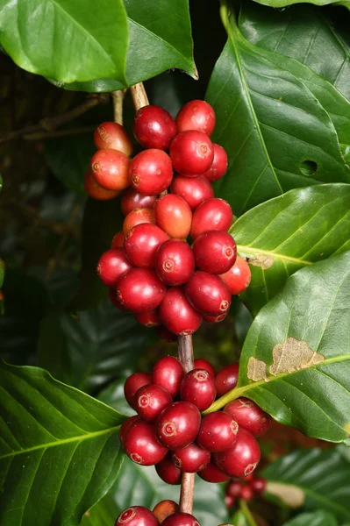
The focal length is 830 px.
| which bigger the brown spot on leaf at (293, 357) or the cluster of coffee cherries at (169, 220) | The cluster of coffee cherries |
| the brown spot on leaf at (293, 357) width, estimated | 1 cm |
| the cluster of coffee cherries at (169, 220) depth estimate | 26 cm |
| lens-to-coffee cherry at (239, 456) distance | 26 cm |
